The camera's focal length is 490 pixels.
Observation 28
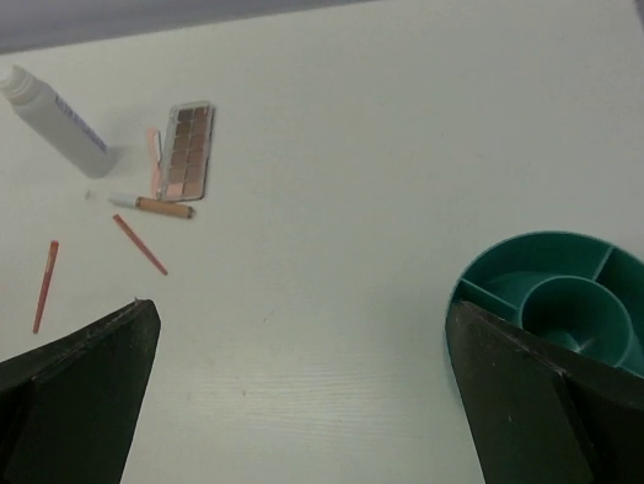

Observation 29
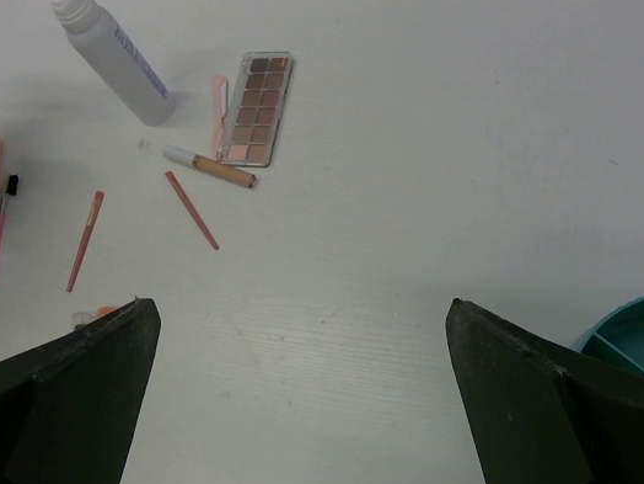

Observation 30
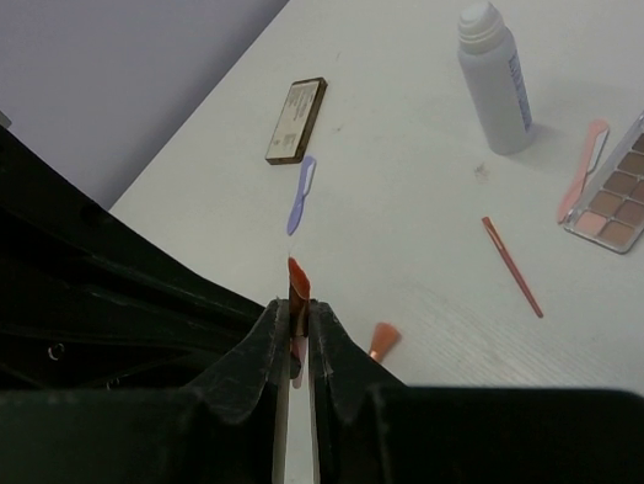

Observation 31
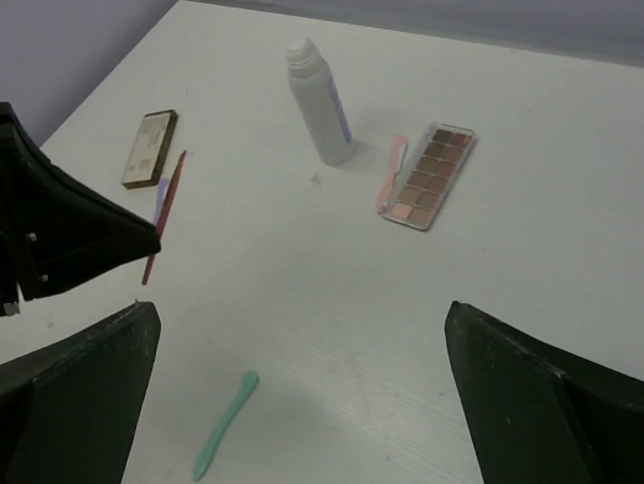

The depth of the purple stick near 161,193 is 61.5 cm.
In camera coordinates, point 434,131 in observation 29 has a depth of 43.6 cm.
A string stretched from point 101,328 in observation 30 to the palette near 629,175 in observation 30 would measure 42.1 cm.
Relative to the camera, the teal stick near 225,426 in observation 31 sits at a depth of 43.5 cm.
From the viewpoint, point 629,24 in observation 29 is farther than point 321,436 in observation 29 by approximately 7.6 cm.
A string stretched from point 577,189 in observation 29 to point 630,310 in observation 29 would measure 14.6 cm.
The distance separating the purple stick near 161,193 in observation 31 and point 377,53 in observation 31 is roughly 33.9 cm.
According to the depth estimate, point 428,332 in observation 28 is 42.4 cm from the camera.
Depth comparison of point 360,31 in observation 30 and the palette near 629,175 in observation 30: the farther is point 360,31 in observation 30.
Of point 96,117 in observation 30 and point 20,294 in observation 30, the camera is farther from point 96,117 in observation 30.
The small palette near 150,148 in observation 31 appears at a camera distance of 65.2 cm.
